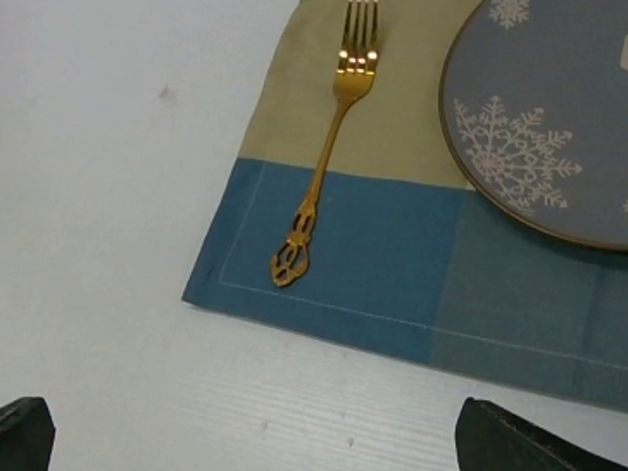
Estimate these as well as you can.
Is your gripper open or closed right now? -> It is open.
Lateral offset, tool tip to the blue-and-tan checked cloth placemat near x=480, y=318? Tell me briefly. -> Probably 12.6 cm to the right.
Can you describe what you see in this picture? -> A gold fork with an ornate handle and a dark plate with a snowflake pattern sit on a blue-and-tan cloth placemat on a white table, with my dark gripper fingers at the bottom edge.
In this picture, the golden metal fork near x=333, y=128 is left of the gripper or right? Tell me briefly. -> Easy: right.
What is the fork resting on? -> The fork is resting on the cloth placemat.
